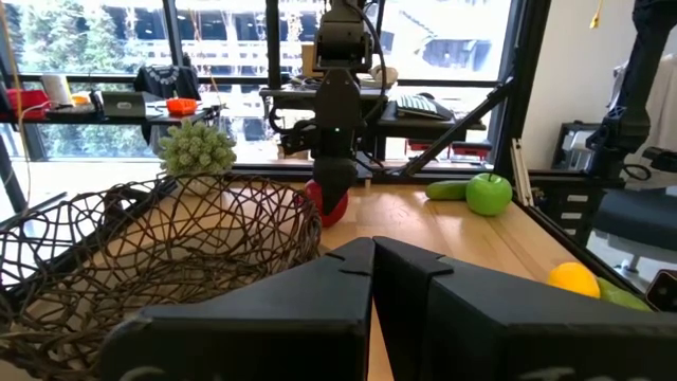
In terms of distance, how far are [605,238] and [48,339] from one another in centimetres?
136.1

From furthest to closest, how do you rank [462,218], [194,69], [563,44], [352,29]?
[194,69] → [563,44] → [462,218] → [352,29]

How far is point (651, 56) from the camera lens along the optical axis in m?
0.618

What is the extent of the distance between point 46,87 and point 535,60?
3.146 meters

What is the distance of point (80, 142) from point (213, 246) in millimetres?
3486

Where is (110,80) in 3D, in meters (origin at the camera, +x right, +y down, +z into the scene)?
(-2.025, -0.982, 2.970)

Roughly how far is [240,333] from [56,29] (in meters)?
3.932

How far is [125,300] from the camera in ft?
1.332

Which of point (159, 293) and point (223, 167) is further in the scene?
point (223, 167)

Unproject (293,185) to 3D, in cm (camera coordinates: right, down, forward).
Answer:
(-10.8, -1.6, 77.4)

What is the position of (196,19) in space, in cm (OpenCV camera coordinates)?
(-122.6, -146.3, 286.4)

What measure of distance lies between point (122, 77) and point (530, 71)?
3.343 metres

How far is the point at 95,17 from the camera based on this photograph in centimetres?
281.2

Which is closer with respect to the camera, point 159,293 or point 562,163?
point 159,293

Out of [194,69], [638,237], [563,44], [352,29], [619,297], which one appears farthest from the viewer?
[194,69]

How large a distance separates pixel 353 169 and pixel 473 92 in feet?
8.371

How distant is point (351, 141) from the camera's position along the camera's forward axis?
520 millimetres

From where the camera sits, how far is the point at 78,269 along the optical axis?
43.2 centimetres

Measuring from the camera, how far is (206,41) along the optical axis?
2930 mm

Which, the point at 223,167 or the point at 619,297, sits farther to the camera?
the point at 223,167

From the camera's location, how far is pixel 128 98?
2.102 meters

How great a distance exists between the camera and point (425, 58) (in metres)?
2.648

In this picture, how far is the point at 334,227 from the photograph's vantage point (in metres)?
0.594
